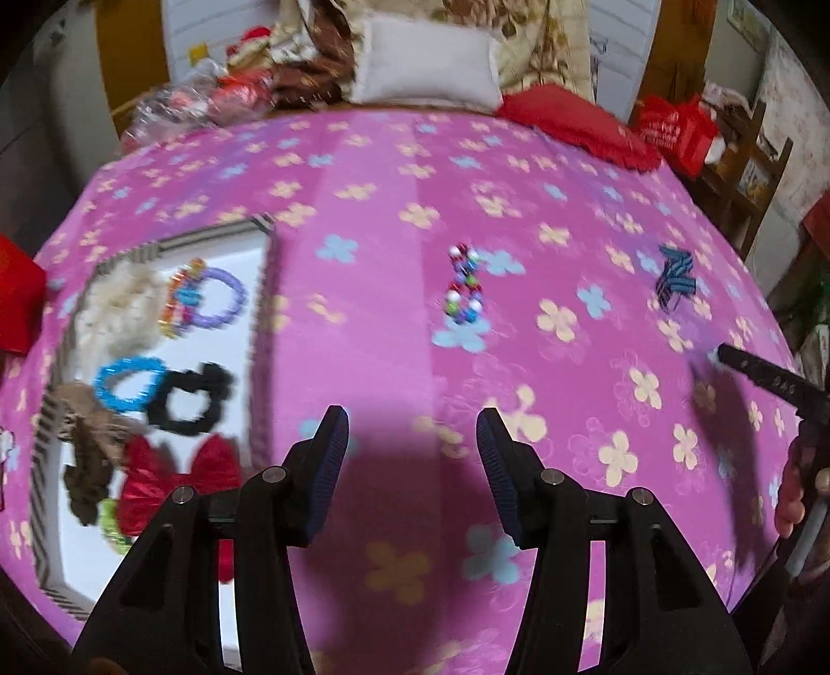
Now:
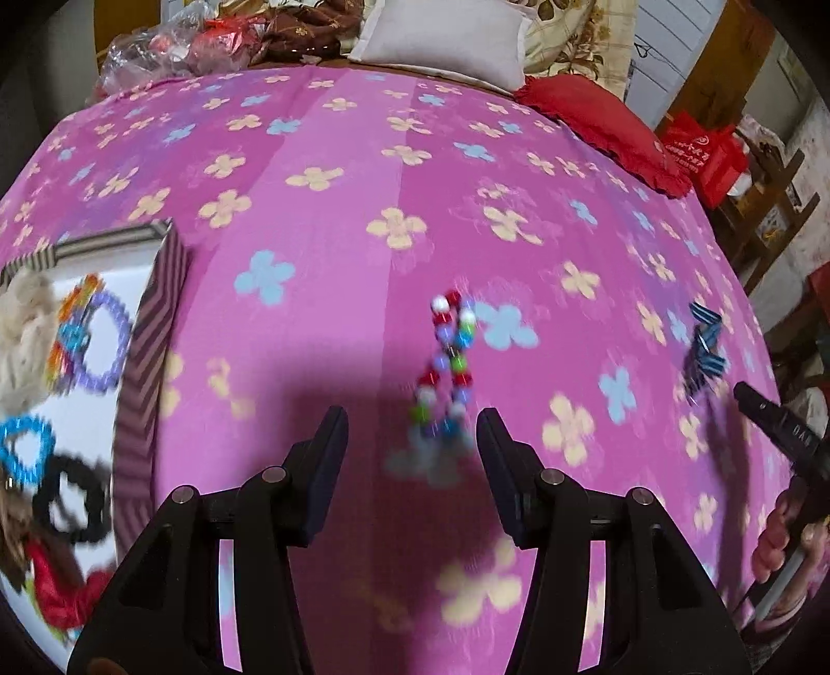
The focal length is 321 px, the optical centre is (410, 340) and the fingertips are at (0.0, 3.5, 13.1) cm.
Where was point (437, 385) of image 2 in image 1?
[459, 291]
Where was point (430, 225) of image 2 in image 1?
[441, 212]
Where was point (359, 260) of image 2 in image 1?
[398, 236]
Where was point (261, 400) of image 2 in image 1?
[350, 313]
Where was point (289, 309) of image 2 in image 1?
[359, 265]
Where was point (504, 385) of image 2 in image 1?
[503, 295]
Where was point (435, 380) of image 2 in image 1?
[458, 287]
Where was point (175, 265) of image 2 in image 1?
[272, 247]
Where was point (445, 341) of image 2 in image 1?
[461, 268]
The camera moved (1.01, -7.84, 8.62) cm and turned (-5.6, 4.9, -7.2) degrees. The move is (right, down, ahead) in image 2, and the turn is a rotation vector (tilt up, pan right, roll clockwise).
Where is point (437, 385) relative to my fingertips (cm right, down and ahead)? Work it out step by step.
In image 1: (459, 291)
Lens distortion: small
With the camera's turn undone = (459, 291) rotated by (5.6, -4.9, 7.2) degrees = (440, 264)
Disparity in y = 264 - 385 = -121 px
Pixels from centre = 264 - 340 = -76 px
Depth = (focal length * move down - pixels from centre * move ahead) / disparity = (321 * (-7.84) - (-76) * 8.62) / (-121) = (-2516.64 - (-655.12)) / (-121) = -1861.52 / (-121) = 15.4 cm
Right of the camera = (x - centre x) * depth / focal length = (437 - 410) * 15.4 / 321 = 1.3 cm
Down from the camera = (y - centre y) * depth / focal length = (385 - 340) * 15.4 / 321 = 2.2 cm
Offset = (right, down, depth) - fingertips = (1.3, 2.2, 15.4) - (0.0, 3.5, 13.1) = (1.3, -1.3, 2.3) cm
Would closing now pinch that exact spot? no
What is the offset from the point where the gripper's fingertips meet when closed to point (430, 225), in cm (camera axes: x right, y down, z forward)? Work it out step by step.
In image 1: (441, 212)
Lens distortion: too large to triangulate
Estimated depth ≈ 21.6 cm
Right of the camera ≈ 1.5 cm
Down from the camera ≈ -8.1 cm
Offset = (right, down, depth) - fingertips = (1.5, -8.1, 21.6) - (0.0, 3.5, 13.1) = (1.5, -11.6, 8.5) cm
Would closing now pinch that exact spot? no
